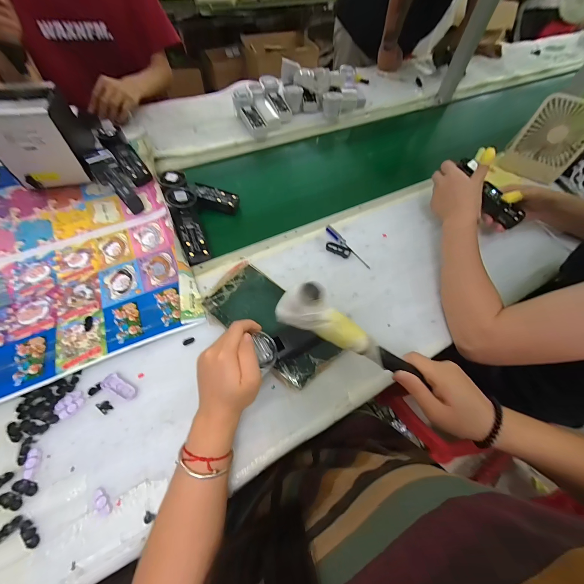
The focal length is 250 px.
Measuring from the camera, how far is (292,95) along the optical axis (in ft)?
2.482

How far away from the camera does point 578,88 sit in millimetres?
649

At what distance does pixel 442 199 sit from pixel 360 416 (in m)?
0.469

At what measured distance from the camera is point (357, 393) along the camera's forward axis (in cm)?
37.0

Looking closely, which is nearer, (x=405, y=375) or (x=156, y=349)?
(x=405, y=375)

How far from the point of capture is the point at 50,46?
0.745 metres

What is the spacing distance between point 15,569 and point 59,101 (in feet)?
2.470

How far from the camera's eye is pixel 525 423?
0.267m

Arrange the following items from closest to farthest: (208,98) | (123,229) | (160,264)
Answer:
(160,264), (123,229), (208,98)

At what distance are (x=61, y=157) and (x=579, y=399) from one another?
43.52 inches

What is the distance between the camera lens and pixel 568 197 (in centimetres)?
48.3

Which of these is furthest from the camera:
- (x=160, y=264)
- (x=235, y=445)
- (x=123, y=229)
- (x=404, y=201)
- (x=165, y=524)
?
(x=404, y=201)

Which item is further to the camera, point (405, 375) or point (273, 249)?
point (273, 249)

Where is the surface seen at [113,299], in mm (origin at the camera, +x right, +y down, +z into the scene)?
(-301, 13, 423)

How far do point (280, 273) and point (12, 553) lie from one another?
1.492ft

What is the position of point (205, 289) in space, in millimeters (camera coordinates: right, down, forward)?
(-152, -5, 439)

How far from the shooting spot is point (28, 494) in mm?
285

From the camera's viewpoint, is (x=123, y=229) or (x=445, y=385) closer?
(x=445, y=385)

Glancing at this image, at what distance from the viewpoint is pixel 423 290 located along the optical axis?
450 mm

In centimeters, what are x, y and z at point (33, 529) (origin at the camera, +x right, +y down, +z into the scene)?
(-27.9, 25.6, 27.1)

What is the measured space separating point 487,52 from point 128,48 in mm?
1577

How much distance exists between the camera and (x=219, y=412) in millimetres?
274

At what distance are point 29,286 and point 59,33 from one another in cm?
82.9
